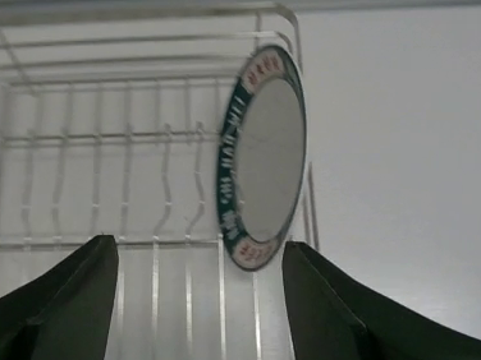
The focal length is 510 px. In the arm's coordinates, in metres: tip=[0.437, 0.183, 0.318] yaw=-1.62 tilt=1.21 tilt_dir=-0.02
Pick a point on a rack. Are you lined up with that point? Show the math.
Rack: at (74, 134)
Where the gripper would land if lowered straight down: (227, 327)
Gap right in the picture ≈ -0.155 m
Gap up in the picture ≈ 0.196 m
Picture right, in the arm's axes = (cos(yaw), sin(yaw)) = (cos(-1.62), sin(-1.62)) = (-0.049, -0.999)
Picture up, in the arm's axes = (-sin(yaw), cos(yaw)) = (0.999, -0.049)
Move = gap right · picture right + gap up · picture up = -0.155 · (-0.049, -0.999) + 0.196 · (0.999, -0.049) = (0.203, 0.145) m
Target = tip + move = (0.437, 0.183) + (0.203, 0.145) = (0.640, 0.328) m
Length of the move = √(0.203² + 0.145²) = 0.249 m
Lined up (within 0.02 m)? 0.249 ≥ 0.02, so no
